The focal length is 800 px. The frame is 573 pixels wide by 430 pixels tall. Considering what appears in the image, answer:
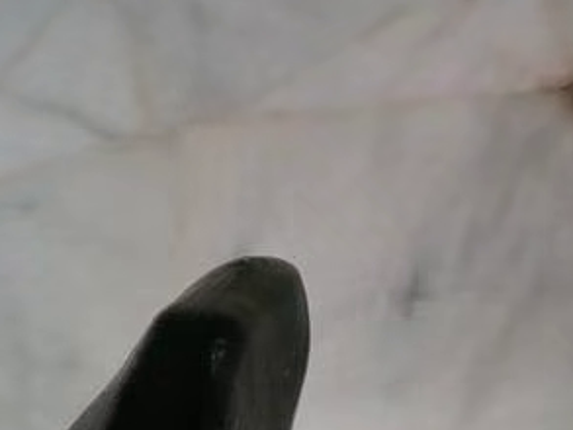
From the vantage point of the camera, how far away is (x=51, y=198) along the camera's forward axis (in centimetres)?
86.0

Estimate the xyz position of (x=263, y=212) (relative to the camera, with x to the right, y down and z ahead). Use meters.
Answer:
(-0.019, -0.002, 0.761)

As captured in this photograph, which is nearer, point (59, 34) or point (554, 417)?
point (554, 417)

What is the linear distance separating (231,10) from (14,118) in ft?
0.83

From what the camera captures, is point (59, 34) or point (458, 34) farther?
point (59, 34)

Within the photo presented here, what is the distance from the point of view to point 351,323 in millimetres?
703

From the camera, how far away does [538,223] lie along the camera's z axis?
65.4 cm

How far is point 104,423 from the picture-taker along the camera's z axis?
0.07 metres

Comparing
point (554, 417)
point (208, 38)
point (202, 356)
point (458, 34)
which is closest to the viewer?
point (202, 356)

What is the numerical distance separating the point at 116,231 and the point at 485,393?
39.8 centimetres

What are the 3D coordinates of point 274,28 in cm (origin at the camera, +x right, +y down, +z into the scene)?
(-0.9, -18.4, 80.8)

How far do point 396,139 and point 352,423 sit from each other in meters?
0.25

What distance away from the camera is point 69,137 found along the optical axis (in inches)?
33.95

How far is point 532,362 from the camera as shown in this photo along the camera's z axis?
0.64 m

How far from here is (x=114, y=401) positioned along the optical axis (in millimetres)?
69

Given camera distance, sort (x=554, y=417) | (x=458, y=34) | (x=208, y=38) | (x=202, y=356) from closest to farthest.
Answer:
(x=202, y=356), (x=554, y=417), (x=458, y=34), (x=208, y=38)

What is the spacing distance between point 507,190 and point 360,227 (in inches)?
5.30

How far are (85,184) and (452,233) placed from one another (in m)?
0.38

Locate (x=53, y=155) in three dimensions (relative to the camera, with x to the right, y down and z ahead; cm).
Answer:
(-23.2, -6.0, 86.5)

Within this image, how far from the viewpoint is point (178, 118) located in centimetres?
82.4

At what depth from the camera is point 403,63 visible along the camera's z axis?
0.73 m

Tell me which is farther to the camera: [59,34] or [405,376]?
[59,34]

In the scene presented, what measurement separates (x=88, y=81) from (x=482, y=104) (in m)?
0.41
